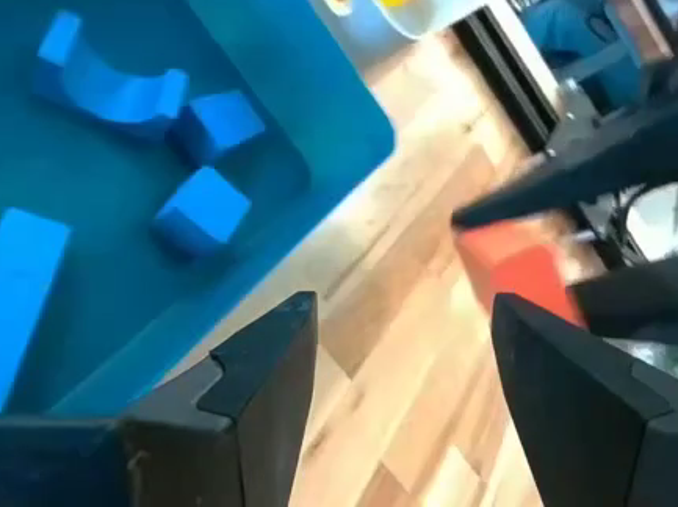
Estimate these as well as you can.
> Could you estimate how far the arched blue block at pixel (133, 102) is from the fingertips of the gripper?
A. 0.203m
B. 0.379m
A. 0.203m
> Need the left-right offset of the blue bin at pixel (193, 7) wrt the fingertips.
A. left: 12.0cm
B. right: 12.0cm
A. left: 12.0cm
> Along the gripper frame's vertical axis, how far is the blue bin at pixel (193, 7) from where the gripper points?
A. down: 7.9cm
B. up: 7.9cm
B. up: 7.9cm
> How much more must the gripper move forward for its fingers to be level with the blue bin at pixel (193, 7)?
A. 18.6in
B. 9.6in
B. 9.6in
